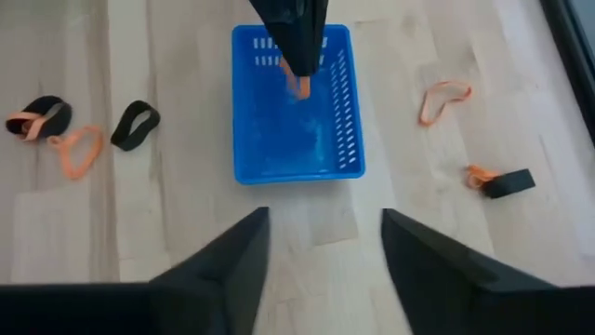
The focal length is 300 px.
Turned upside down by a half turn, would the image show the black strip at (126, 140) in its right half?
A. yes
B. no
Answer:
A
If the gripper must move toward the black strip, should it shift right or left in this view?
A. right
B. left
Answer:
B
